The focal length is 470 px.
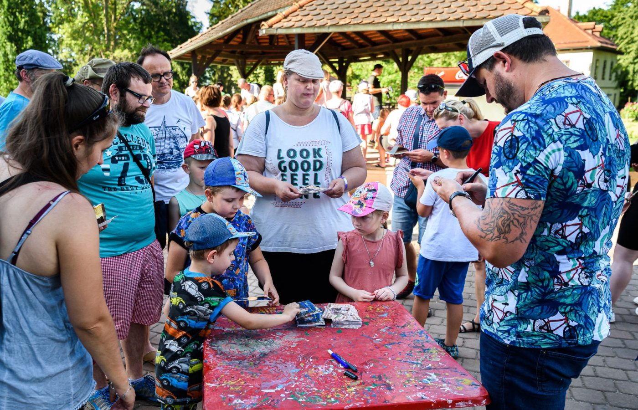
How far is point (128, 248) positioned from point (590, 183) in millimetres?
2360

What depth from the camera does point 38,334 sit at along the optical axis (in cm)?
151

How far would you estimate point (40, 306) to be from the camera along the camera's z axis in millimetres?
1496

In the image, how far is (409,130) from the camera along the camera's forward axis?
4566 mm

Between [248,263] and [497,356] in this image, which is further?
[248,263]

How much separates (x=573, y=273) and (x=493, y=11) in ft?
25.1

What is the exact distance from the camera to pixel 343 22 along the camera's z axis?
28.6 ft

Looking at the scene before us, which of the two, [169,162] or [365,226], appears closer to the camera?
[365,226]

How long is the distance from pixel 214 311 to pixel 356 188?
5.37ft

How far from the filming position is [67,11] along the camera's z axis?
129ft

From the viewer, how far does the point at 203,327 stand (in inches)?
82.9

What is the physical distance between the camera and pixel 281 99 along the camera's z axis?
15.1 feet

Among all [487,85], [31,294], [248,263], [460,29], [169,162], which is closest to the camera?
[31,294]

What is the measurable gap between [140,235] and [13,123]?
1.37 m

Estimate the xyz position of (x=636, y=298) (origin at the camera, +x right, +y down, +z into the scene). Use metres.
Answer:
(3.25, 0.96, 4.80)

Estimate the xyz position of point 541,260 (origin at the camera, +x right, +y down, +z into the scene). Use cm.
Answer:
(74, 18, 156)

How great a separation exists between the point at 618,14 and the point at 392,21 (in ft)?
154

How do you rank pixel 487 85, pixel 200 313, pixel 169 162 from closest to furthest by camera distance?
pixel 487 85
pixel 200 313
pixel 169 162

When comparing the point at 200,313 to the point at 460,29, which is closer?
the point at 200,313

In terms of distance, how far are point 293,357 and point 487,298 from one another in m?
0.78

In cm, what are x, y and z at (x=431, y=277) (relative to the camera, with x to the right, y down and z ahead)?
(84, 54, 351)

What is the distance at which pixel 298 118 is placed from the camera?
3059 mm

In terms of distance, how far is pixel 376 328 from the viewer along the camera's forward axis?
7.16 ft
